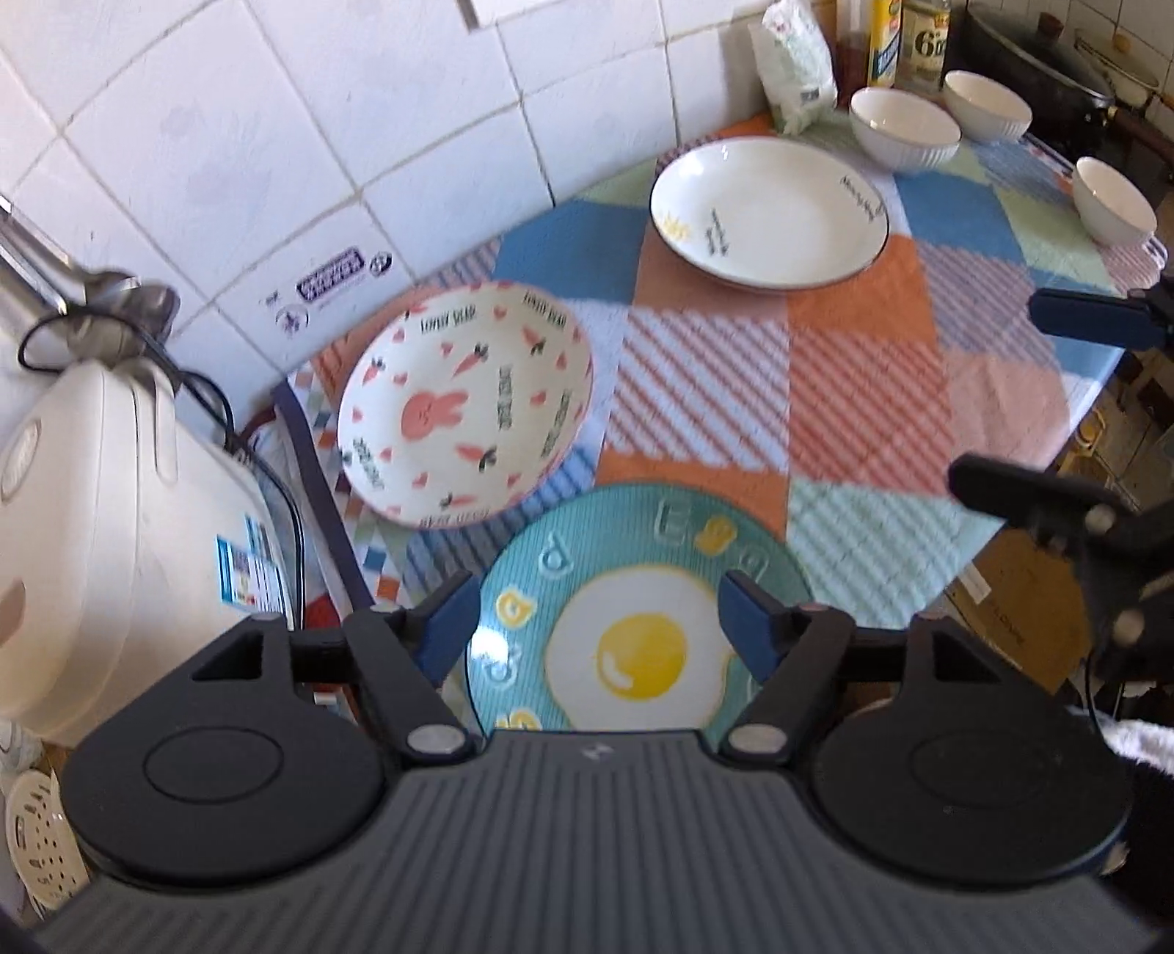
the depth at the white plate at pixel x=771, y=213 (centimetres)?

The depth is 41.5 centimetres.

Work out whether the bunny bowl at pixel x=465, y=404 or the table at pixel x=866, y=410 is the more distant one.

I think the bunny bowl.

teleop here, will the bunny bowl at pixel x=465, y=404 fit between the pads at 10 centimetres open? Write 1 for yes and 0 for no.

0

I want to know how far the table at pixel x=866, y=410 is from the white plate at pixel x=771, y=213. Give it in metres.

approx 0.192 metres

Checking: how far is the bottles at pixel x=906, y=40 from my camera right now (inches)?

The bottles at pixel x=906, y=40 sits about 17.3 inches away.

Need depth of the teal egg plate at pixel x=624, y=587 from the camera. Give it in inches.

Estimated at 12.3 inches.

